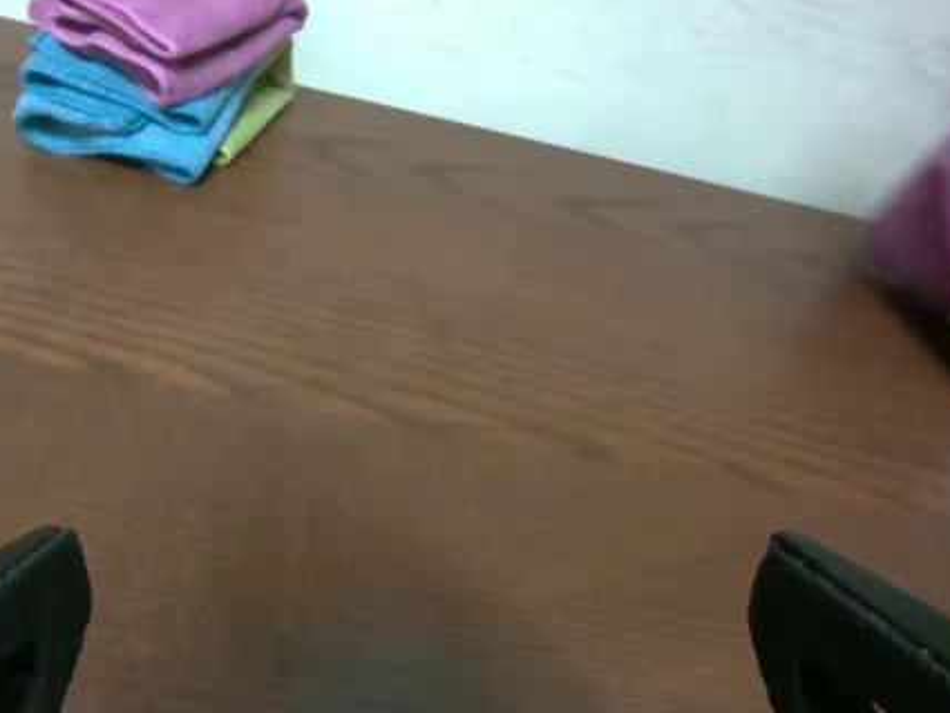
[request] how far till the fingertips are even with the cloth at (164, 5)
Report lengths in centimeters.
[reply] 37.7 centimetres
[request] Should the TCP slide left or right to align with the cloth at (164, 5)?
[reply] left
